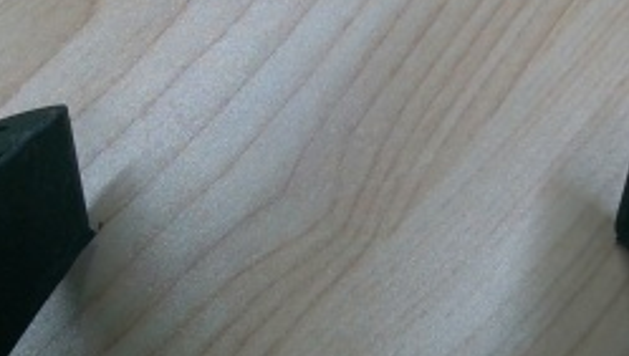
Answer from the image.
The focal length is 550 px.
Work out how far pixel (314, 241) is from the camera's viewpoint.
It's 95 mm away.
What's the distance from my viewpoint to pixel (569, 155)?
It's 101 mm away.
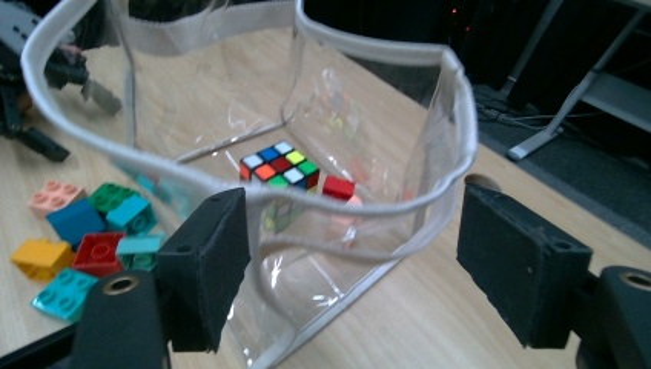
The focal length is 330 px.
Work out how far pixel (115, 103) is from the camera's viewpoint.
It's 424 mm away.
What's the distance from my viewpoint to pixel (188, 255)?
It's 63 mm away.
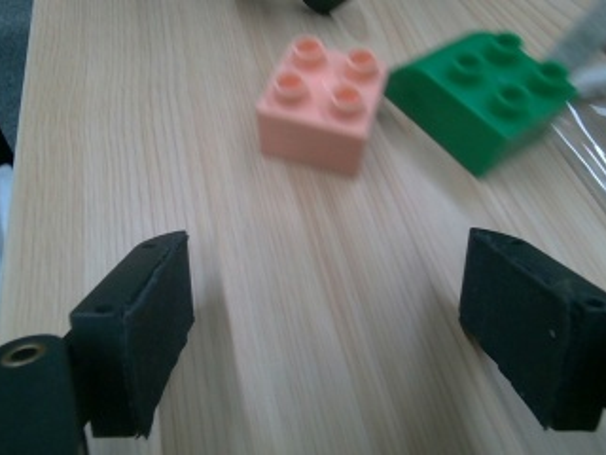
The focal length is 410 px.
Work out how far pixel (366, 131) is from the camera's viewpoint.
It's 109 mm away.
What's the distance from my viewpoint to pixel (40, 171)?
It's 126 mm away.
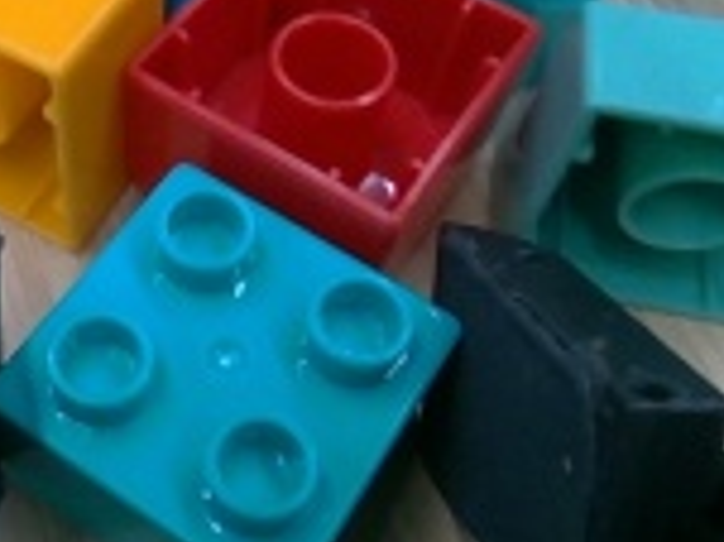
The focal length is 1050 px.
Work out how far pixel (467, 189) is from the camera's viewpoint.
It's 127 mm away.
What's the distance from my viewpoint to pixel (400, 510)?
It's 107 mm away.
